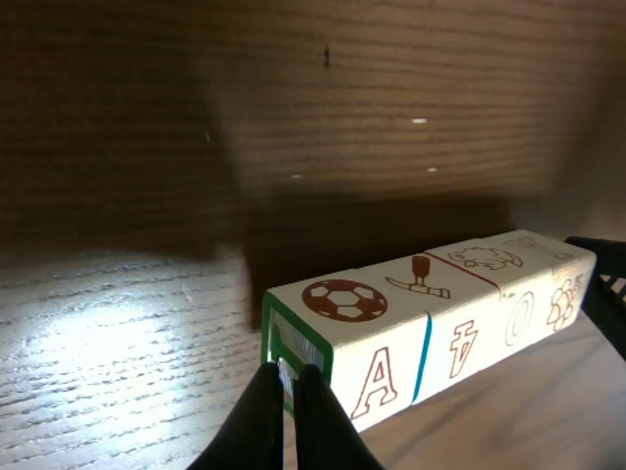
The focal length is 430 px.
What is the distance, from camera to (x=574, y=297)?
0.154 metres

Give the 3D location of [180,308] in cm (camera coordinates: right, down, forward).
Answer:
(-3.6, 2.0, 11.2)

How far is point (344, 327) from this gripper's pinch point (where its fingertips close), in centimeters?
1.9

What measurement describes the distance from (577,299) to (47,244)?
6.58 inches

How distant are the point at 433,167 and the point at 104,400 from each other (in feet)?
0.395

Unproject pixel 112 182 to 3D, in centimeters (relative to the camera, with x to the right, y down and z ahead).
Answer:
(-4.5, -1.2, 9.3)

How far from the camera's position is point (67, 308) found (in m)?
0.097

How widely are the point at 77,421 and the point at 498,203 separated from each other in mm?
157

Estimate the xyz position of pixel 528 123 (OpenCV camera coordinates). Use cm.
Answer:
(7.9, -4.1, 15.9)

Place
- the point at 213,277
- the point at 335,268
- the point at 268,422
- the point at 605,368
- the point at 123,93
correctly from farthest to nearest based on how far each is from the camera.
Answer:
1. the point at 605,368
2. the point at 335,268
3. the point at 213,277
4. the point at 123,93
5. the point at 268,422

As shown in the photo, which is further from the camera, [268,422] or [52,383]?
[52,383]

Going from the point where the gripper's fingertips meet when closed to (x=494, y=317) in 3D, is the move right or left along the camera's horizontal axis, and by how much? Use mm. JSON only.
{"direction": "right", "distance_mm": 59}

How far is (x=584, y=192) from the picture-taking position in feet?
0.639

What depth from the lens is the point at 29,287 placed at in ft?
0.298

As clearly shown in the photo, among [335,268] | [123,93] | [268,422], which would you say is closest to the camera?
[268,422]

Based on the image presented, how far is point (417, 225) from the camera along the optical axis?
5.79 inches

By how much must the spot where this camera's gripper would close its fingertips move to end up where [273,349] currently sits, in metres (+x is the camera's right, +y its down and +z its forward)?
(-0.004, -0.005, 0.014)

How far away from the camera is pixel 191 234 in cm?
10.6

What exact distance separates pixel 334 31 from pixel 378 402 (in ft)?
0.305

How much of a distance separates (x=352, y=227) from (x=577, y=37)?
0.360 ft

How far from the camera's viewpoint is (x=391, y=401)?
107mm

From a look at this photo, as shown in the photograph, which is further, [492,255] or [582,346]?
[582,346]

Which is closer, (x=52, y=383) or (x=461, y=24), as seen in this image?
(x=52, y=383)

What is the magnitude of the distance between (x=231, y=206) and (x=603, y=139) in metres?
0.169

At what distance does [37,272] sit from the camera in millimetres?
91

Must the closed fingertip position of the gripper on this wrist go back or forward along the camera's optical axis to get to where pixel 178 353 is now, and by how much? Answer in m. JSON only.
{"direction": "forward", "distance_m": 0.021}

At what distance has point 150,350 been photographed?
11.1 centimetres
